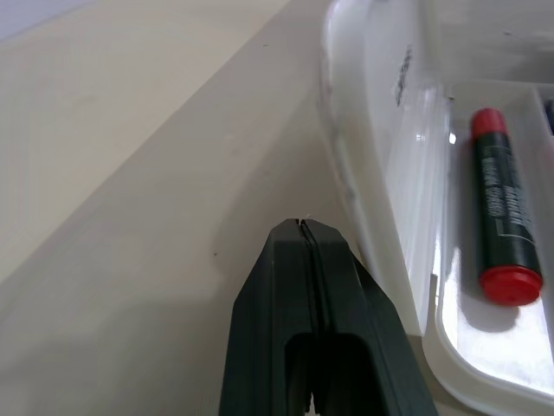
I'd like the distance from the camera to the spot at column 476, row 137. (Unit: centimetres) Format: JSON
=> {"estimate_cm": 17.2}
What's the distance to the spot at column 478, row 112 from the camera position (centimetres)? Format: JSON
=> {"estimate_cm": 18.7}
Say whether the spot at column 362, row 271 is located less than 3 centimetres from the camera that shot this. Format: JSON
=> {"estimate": false}
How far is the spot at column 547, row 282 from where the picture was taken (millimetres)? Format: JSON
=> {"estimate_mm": 118}
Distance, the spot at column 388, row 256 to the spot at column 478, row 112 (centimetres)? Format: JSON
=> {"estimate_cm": 15.3}
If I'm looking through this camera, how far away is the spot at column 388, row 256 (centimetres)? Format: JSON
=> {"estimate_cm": 7.8}
